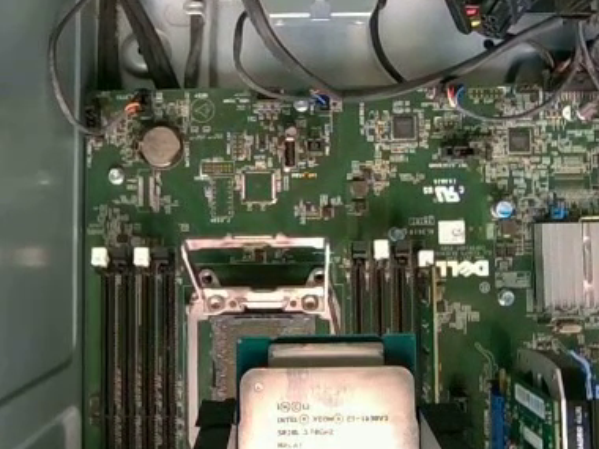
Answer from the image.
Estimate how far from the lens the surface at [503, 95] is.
31.5 centimeters
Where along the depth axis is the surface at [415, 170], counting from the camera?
31.5 centimeters
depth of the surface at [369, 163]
31.5 centimeters
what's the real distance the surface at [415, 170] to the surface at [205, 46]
13.0 centimeters
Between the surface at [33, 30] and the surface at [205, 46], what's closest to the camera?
the surface at [33, 30]
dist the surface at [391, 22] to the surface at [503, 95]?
7.0 centimeters
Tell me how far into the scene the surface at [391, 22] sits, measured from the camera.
32.5 centimeters
